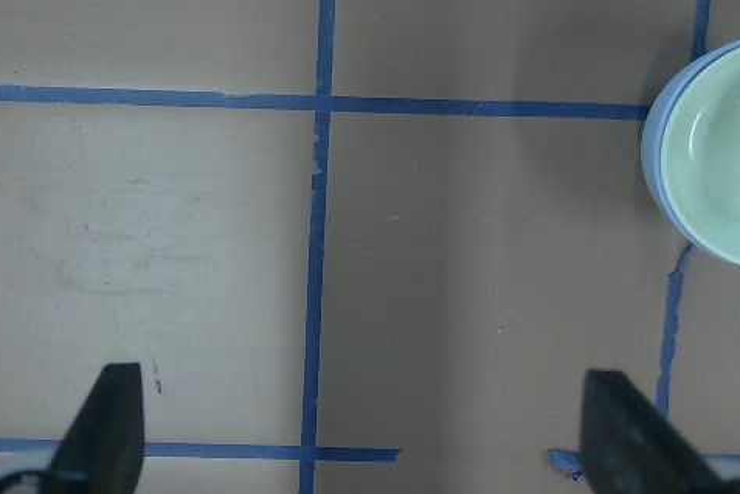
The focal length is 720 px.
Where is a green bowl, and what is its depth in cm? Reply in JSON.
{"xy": [717, 132], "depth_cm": 45.3}
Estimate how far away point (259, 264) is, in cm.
47.7
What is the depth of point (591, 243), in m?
0.477
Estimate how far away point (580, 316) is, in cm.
48.2
